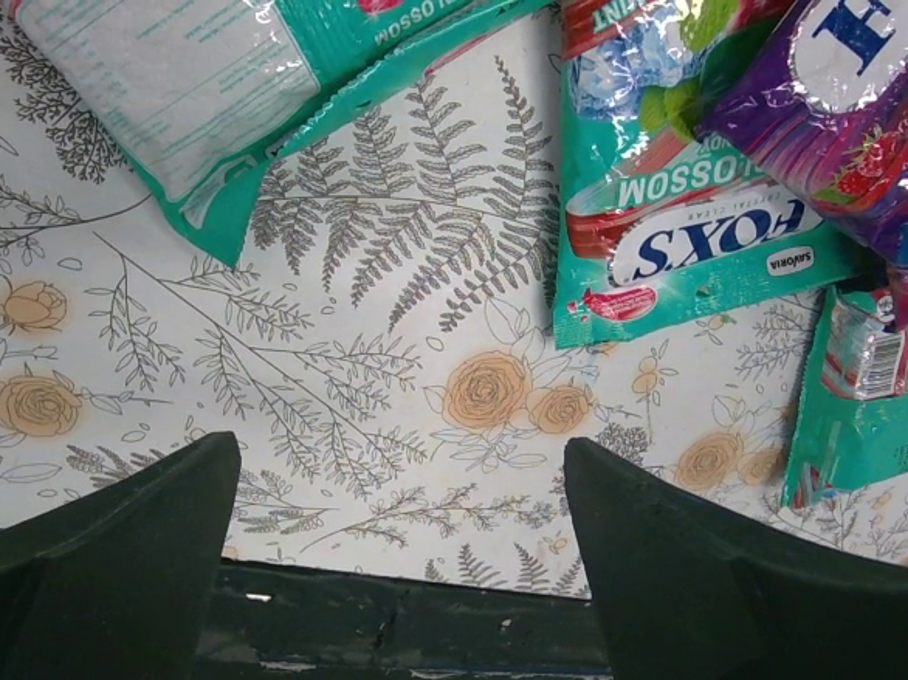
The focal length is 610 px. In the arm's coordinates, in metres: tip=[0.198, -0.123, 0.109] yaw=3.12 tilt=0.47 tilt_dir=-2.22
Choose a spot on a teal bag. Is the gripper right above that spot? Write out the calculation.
Teal bag: at (852, 445)
Going straight down, the gripper lands at: (330, 310)
Error right in the picture ≈ 0.252 m
Error up in the picture ≈ -0.087 m
Picture right, in the arm's axes = (cos(yaw), sin(yaw)) = (cos(3.12), sin(3.12)) = (-1.000, 0.022)
Picture up, in the arm's axes = (-sin(yaw), cos(yaw)) = (-0.022, -1.000)
Move = error right · picture right + error up · picture up = 0.252 · (-1.000, 0.022) + (-0.087) · (-0.022, -1.000) = (-0.250, 0.093) m
New position = tip + move = (0.198, -0.123) + (-0.250, 0.093) = (-0.052, -0.030) m
Length of the move = √((-0.250)² + 0.093²) = 0.267 m
Lined up (within 0.02 m)? 0.267 ≥ 0.02, so no
